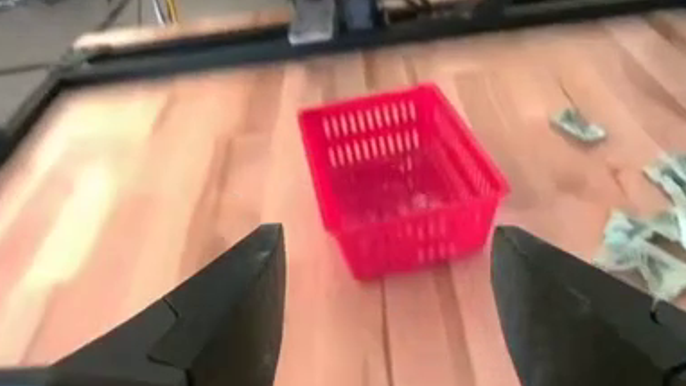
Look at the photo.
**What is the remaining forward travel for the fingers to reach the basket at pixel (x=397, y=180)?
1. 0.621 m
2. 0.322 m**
2. 0.322 m

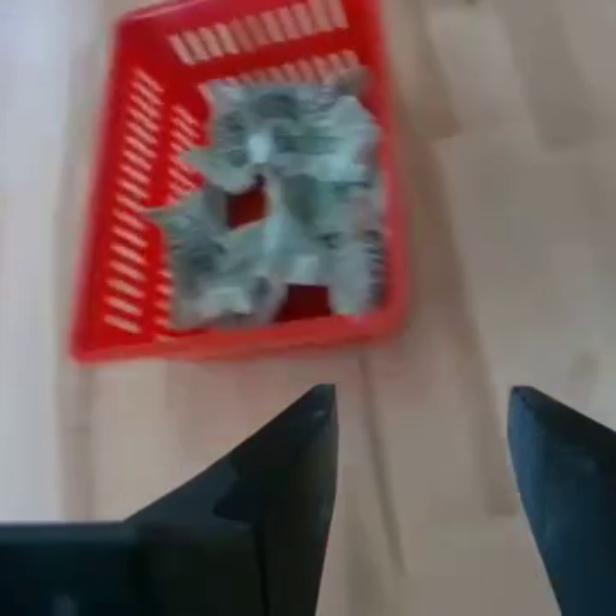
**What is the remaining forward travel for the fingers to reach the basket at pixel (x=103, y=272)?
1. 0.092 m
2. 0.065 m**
1. 0.092 m

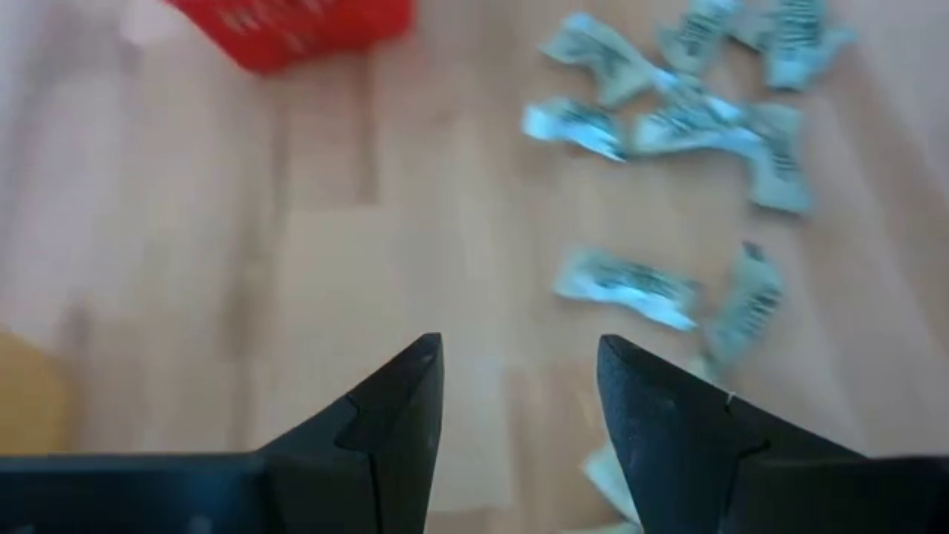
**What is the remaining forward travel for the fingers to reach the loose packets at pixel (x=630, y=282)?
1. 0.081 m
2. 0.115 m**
1. 0.081 m

